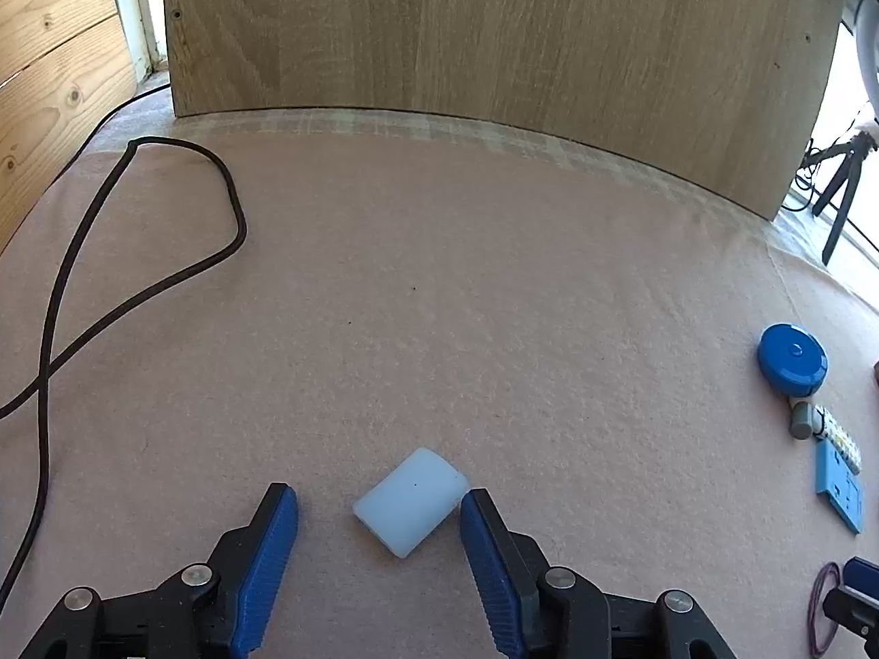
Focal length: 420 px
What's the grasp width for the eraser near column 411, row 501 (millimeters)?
About 21mm.

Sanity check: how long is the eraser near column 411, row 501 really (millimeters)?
About 31mm.

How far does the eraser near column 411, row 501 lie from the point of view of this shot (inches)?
About 4.6in.

